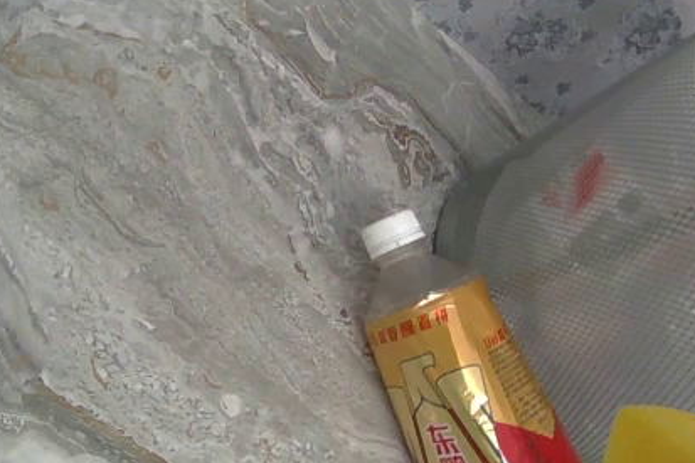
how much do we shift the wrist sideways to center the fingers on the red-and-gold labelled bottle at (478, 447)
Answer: right: 9.4 cm
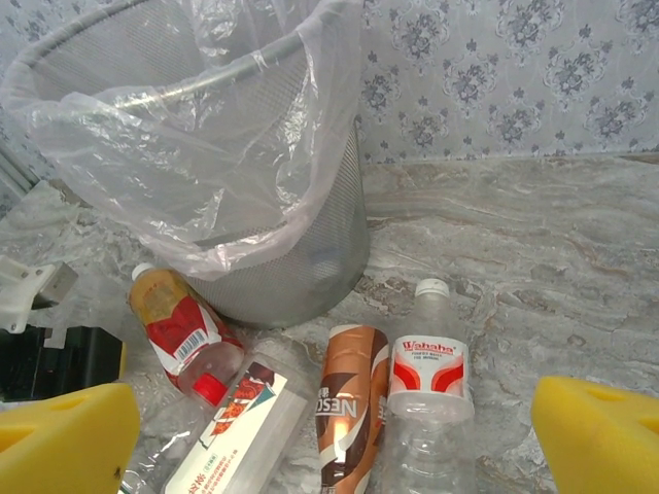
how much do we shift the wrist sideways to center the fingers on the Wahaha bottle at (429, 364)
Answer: right: 7.6 cm
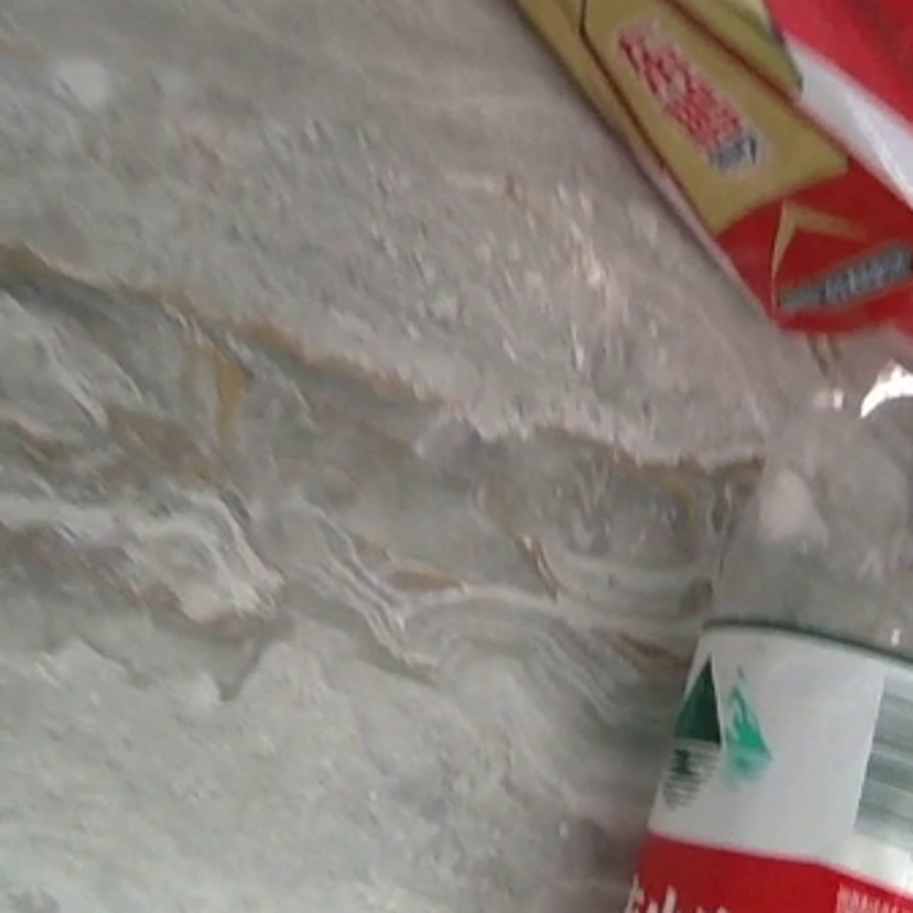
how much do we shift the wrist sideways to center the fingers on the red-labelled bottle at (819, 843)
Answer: right: 5.6 cm
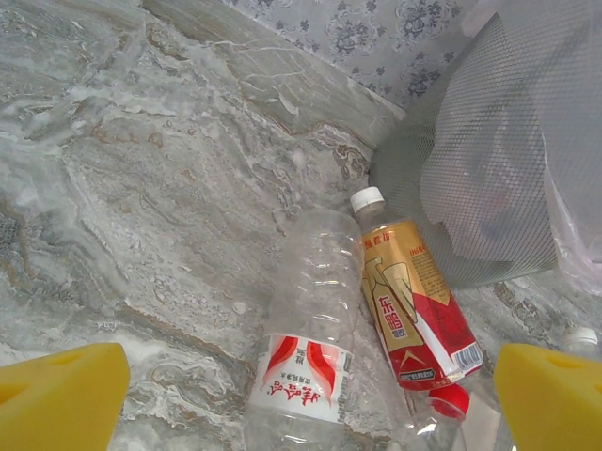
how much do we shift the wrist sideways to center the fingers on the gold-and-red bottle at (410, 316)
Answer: right: 8.3 cm
